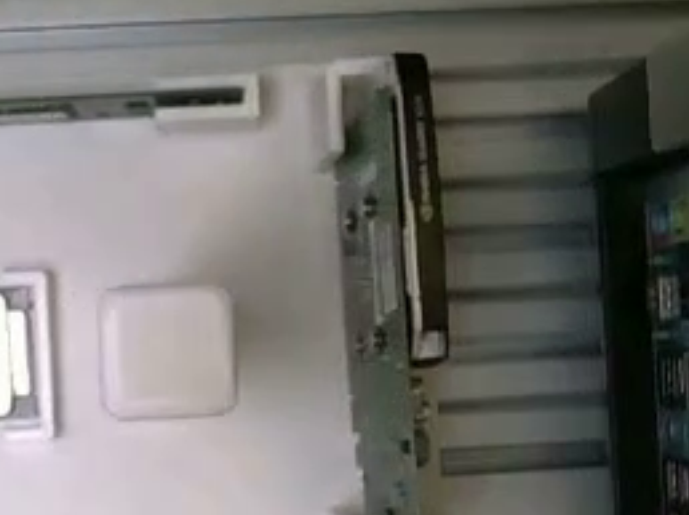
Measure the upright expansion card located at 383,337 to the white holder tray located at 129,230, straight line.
10.2 centimetres

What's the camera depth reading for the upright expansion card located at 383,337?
32.2 centimetres

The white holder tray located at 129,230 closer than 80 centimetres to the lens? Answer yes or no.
Yes

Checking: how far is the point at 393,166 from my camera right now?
30.8 centimetres

